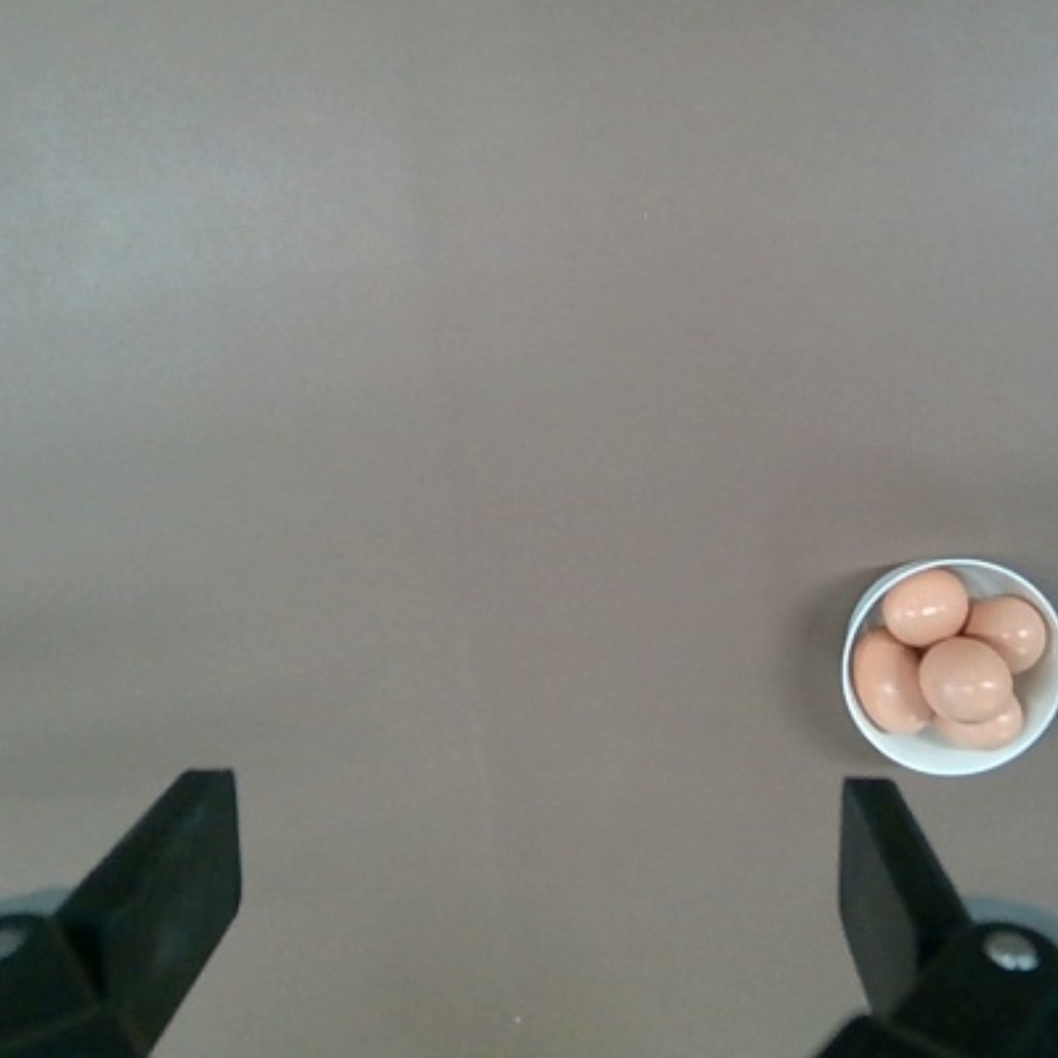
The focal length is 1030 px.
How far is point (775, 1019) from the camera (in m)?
0.610
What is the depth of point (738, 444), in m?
0.569
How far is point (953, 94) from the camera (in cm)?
54.3
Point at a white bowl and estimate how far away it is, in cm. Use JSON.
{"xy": [924, 751], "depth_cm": 54.1}
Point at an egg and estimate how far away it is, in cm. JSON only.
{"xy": [884, 666], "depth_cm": 54.0}
